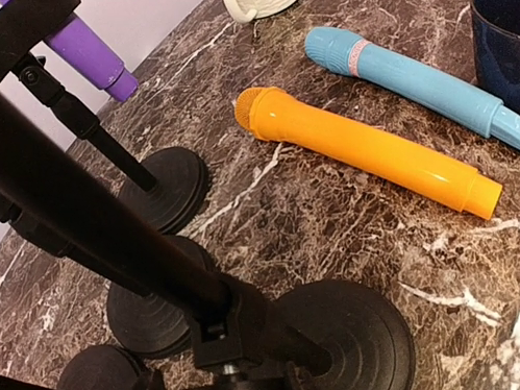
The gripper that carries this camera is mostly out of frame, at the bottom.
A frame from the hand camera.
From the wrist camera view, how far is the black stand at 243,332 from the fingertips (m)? 0.021m in a straight line.
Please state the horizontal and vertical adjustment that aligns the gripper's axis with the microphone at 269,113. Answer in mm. You'd move 41mm right and 32mm up.
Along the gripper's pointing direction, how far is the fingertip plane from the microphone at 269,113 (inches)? 9.1in more.
